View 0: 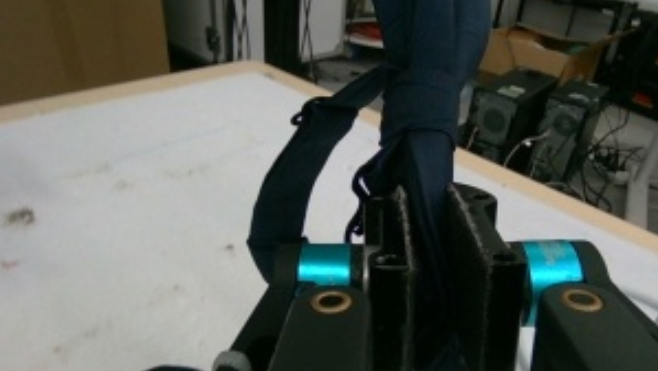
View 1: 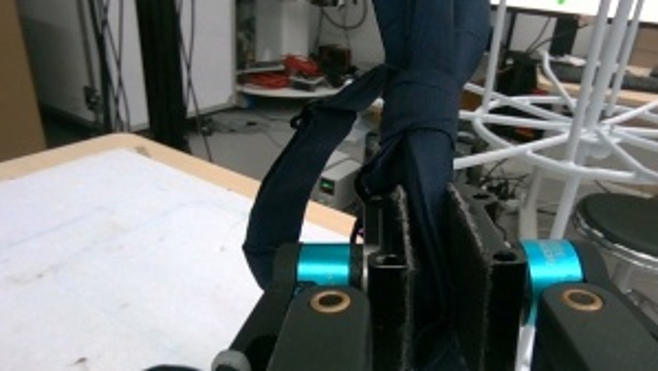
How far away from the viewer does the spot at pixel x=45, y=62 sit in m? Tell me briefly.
About 2.200 metres.
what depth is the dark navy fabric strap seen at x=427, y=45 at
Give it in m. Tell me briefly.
0.117 metres, roughly.
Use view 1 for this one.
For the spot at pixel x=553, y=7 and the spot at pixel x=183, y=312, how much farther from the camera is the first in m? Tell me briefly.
by 1.117 metres
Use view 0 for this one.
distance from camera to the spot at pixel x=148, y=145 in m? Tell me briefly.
Estimated at 0.479 metres.
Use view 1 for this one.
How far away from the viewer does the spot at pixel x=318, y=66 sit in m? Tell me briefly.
I'd say 3.193 metres.
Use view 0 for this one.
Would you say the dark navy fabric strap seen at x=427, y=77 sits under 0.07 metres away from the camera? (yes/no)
No
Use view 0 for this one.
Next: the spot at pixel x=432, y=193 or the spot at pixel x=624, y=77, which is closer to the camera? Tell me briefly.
The nearer one is the spot at pixel x=432, y=193.
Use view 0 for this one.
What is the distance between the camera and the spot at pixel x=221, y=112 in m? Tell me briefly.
0.554 metres or so.
